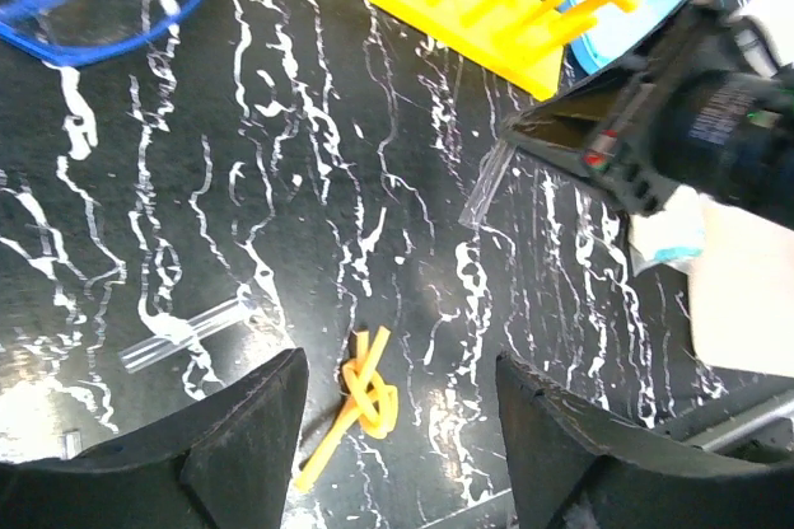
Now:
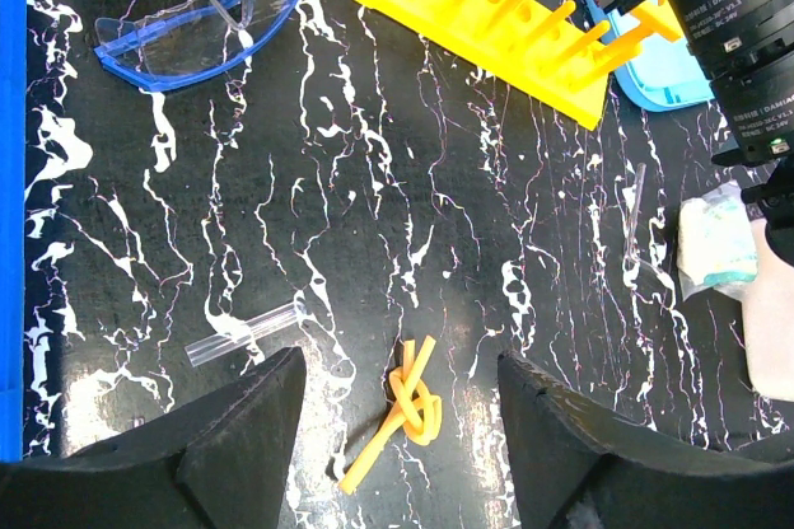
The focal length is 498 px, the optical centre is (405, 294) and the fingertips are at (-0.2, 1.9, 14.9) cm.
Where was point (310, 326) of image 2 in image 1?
[257, 322]
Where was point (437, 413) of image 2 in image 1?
[393, 404]
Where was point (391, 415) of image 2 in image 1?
[346, 408]
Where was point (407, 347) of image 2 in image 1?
[361, 338]
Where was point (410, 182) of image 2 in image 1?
[359, 163]
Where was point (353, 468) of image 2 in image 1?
[309, 464]
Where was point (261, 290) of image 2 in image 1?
[202, 286]
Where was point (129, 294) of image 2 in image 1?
[50, 298]
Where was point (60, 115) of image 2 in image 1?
out of view
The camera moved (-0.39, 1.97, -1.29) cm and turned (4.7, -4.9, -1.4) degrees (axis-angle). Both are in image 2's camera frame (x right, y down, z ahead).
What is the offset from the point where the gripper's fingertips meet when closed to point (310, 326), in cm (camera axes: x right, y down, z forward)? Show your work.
Same point in image 1: (257, 322)
Lens distortion: small
Corrected for the turn = (257, 322) rotated by (-4.7, 4.9, 1.4) degrees = (300, 359)
Disparity in y = 359 - 326 = 33 px
Pixels from centre = 359 - 294 = 65 px
Depth = (focal length * move down - pixels from centre * move ahead) / disparity = (498 * 1.97 - 65 * (-1.29)) / 33 = (981.06 - (-83.85)) / 33 = 1064.91 / 33 = 32.3 cm
Right of the camera = (x - centre x) * depth / focal length = (310 - 405) * 32.3 / 498 = -6.2 cm
Down from the camera = (y - centre y) * depth / focal length = (326 - 294) * 32.3 / 498 = 2.1 cm
Offset = (right, down, depth) - fingertips = (-6.2, 2.1, 32.3) - (-0.2, 1.9, 14.9) = (-6.0, 0.2, 17.4) cm
Would the fingertips close on that exact spot? no
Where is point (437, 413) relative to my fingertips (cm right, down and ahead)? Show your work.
Same point in image 1: (393, 404)
Lens distortion: small
Corrected for the turn = (393, 404) rotated by (-4.7, 4.9, 1.4) degrees = (433, 448)
Disparity in y = 448 - 413 = 35 px
Pixels from centre = 448 - 294 = 154 px
Depth = (focal length * move down - pixels from centre * move ahead) / disparity = (498 * 1.97 - 154 * (-1.29)) / 35 = (981.06 - (-198.66)) / 35 = 1179.72 / 35 = 33.7 cm
Right of the camera = (x - centre x) * depth / focal length = (437 - 405) * 33.7 / 498 = 2.2 cm
Down from the camera = (y - centre y) * depth / focal length = (413 - 294) * 33.7 / 498 = 8.1 cm
Offset = (right, down, depth) - fingertips = (2.2, 8.1, 33.7) - (-0.2, 1.9, 14.9) = (2.4, 6.2, 18.8) cm
Would the fingertips close on that exact spot? no
